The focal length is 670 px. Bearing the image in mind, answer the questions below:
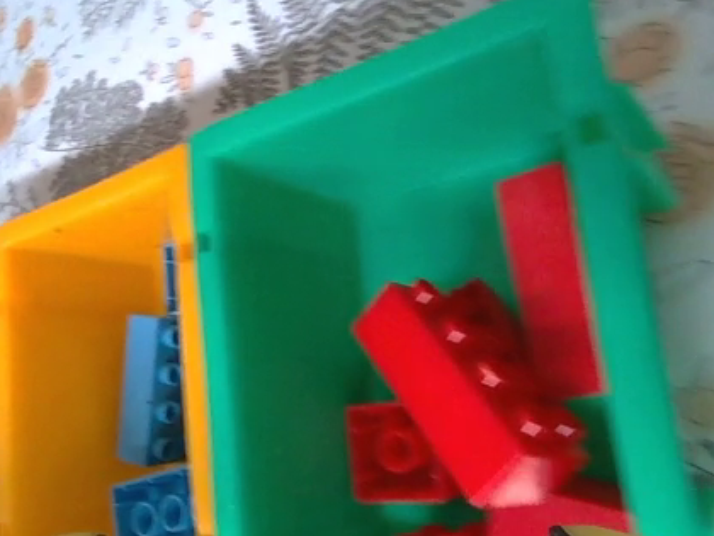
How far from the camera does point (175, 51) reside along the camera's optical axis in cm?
33.5

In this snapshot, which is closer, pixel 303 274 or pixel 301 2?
pixel 303 274

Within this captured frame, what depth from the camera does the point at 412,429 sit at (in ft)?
0.699

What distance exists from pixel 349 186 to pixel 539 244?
2.96 inches

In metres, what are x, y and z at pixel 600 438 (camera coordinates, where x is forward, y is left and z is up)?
(0.192, -0.070, -0.049)

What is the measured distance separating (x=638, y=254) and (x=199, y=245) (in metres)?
0.121

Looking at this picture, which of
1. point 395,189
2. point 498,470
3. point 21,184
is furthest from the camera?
point 21,184

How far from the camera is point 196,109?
323 millimetres

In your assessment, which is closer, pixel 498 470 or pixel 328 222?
pixel 498 470

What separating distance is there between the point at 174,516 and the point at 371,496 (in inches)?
3.08

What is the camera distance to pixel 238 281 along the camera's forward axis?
196mm

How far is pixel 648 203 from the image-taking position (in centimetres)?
19.0

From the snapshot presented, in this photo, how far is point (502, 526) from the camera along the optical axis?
0.183m

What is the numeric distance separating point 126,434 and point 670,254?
0.721 ft

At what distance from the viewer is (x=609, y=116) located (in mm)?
137

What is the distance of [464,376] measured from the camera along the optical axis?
0.543 feet

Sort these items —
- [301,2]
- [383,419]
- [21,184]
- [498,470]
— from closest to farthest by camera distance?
[498,470] → [383,419] → [301,2] → [21,184]

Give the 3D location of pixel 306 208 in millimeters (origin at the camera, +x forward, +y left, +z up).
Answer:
(233, 18, 21)

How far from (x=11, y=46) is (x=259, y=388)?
14.07 inches

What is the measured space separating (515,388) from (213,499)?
89 mm

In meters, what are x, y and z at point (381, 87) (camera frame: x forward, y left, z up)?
(0.167, -0.006, 0.044)

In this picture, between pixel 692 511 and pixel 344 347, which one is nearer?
pixel 692 511

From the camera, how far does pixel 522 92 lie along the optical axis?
175mm
